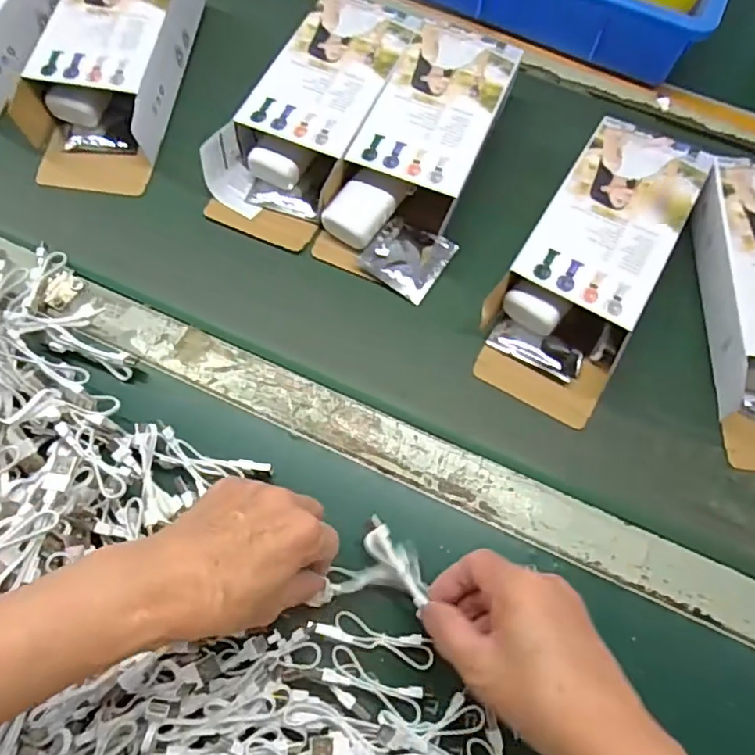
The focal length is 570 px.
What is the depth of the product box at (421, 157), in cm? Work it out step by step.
Edges: (472, 29), (359, 276)
Real span ≈ 23.5 cm
Span in pixels = √((472 − 359)² + (276 − 29)²) = 272 px
Depth = focal length × real span ÷ span in pixels = 570 × 23.5 ÷ 272 = 49.2 cm
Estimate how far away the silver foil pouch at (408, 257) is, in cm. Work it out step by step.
Edges: (374, 237), (438, 278)
Real span ≈ 6.4 cm
Span in pixels = √((438 − 374)² + (278 − 237)²) = 76 px
Depth = focal length × real span ÷ span in pixels = 570 × 6.4 ÷ 76 = 48.0 cm
